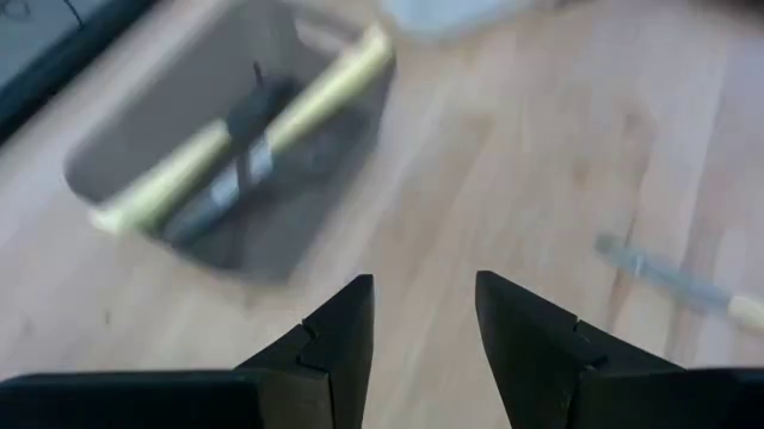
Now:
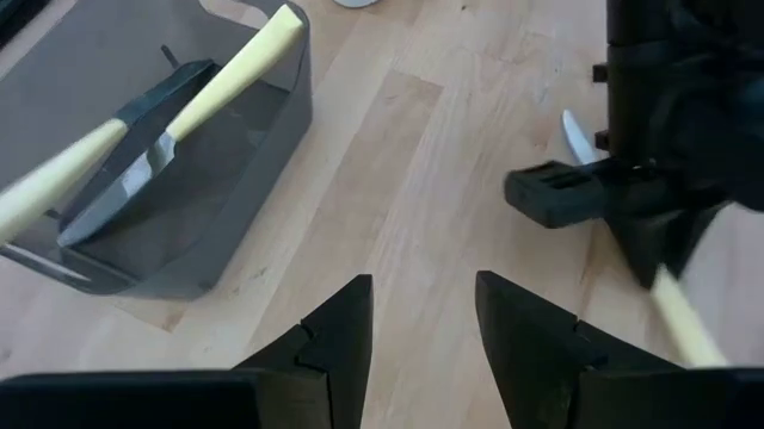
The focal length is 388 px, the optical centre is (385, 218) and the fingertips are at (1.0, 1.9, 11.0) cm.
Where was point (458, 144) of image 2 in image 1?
[508, 176]
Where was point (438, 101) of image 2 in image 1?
[490, 135]
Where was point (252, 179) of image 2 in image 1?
[333, 191]
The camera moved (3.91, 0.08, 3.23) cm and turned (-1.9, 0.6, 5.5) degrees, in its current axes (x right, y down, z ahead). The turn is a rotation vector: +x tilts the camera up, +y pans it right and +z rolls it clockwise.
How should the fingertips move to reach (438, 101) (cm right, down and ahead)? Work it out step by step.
Match in image 1: (490, 135)
Lens distortion: small
Corrected for the turn = (490, 135) rotated by (1.9, -0.6, -5.5) degrees = (477, 112)
Parallax in x = 477 − 438 = 39 px
Pixels from centre = 477 − 385 = 92 px
Depth = (focal length × move right − pixels from centre × move ahead) ÷ parallax = (388 × 3.91 − 92 × 3.23) ÷ 39 = (1517.08 − 297.16) ÷ 39 = 1219.92 ÷ 39 = 31.3 cm
Right of the camera = (x − centre x) × depth ÷ focal length = (438 − 385) × 31.3 ÷ 388 = 4.3 cm
Down from the camera = (y − centre y) × depth ÷ focal length = (101 − 218) × 31.3 ÷ 388 = -9.4 cm
From the fingertips = (right, down, depth) − fingertips = (4.3, -9.4, 31.3) − (1.0, 1.9, 11.0) = (3.3, -11.3, 20.3) cm
Would closing now pinch that exact spot? no
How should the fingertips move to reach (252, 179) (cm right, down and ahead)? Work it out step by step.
Match in image 1: (333, 191)
Lens distortion: small
Corrected for the turn = (333, 191) rotated by (1.9, -0.6, -5.5) degrees = (326, 183)
Parallax in x = 326 − 252 = 74 px
Pixels from centre = 326 − 385 = -59 px
Depth = (focal length × move right − pixels from centre × move ahead) ÷ parallax = (388 × 3.91 − (-59) × 3.23) ÷ 74 = (1517.08 − (-190.57)) ÷ 74 = 1707.65 ÷ 74 = 23.1 cm
Right of the camera = (x − centre x) × depth ÷ focal length = (252 − 385) × 23.1 ÷ 388 = -7.9 cm
Down from the camera = (y − centre y) × depth ÷ focal length = (179 − 218) × 23.1 ÷ 388 = -2.3 cm
From the fingertips = (right, down, depth) − fingertips = (-7.9, -2.3, 23.1) − (1.0, 1.9, 11.0) = (-8.9, -4.2, 12.1) cm
Would closing now pinch that exact spot? no
